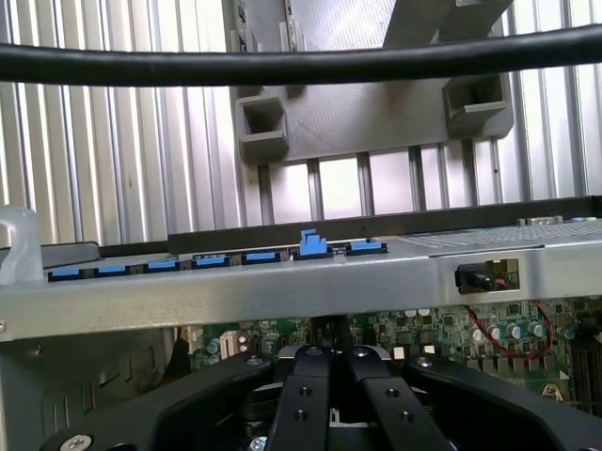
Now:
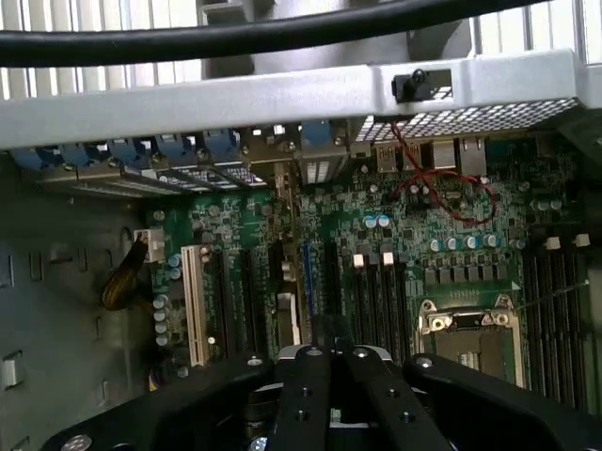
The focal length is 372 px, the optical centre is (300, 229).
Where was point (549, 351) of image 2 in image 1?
out of view
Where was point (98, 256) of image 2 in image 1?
[141, 358]
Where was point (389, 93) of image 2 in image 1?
[453, 284]
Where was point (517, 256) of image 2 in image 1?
[566, 344]
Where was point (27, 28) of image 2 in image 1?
[68, 112]
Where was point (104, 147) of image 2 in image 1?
hidden
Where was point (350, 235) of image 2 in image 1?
[389, 321]
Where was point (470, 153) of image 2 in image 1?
hidden
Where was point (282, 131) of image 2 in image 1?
hidden
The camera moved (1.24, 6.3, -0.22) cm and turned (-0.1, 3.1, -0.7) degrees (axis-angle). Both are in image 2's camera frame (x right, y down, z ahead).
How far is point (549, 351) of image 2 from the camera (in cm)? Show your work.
Match in image 1: out of view, so can't triangulate
Depth by eye ≈ 26.9 cm
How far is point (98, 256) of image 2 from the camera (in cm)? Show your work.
Match in image 1: (141, 358)
Lens distortion: small
With the camera's turn undone = (141, 358) rotated by (0.1, -3.1, 0.7) degrees = (115, 358)
Disparity in y = 358 − 256 = 102 px
Pixels from centre = 358 − 229 = 129 px
Depth = (focal length × move down − pixels from centre × move ahead) ÷ disparity = (372 × 6.3 − 129 × (-0.22)) ÷ 102 = (2343.6 − (-28.38)) ÷ 102 = 2371.98 ÷ 102 = 23.3 cm
